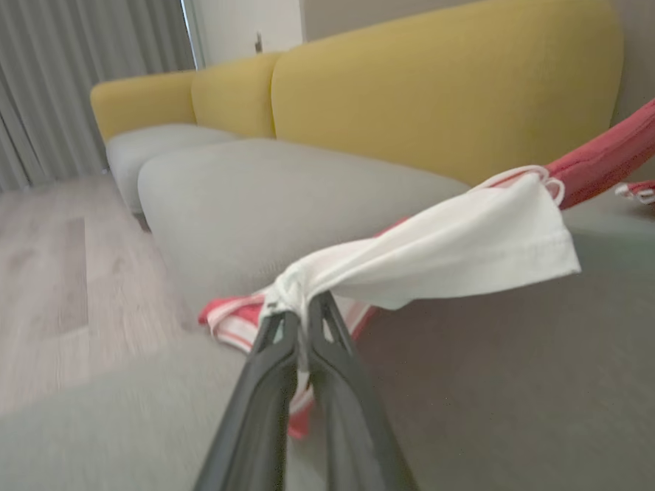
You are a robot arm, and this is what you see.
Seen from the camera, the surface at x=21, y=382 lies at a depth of 29.9 in.
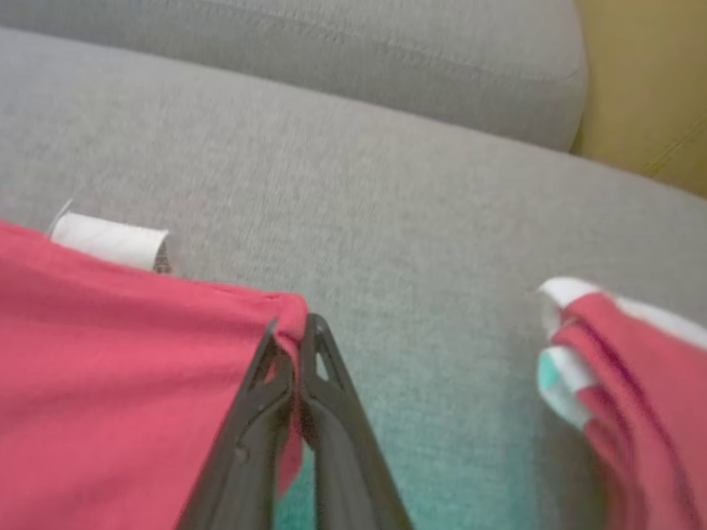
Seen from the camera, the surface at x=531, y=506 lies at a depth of 4.9 in.
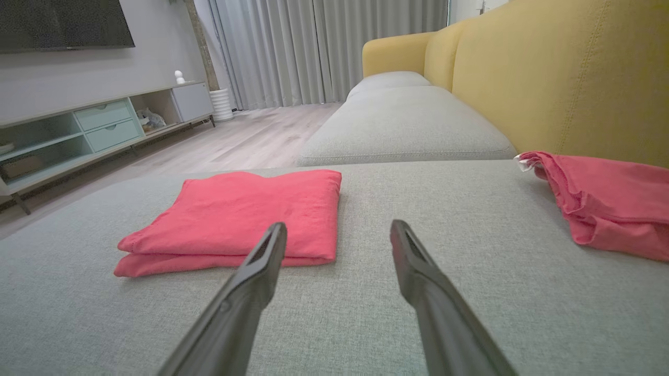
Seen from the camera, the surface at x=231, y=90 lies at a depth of 147.9 in.
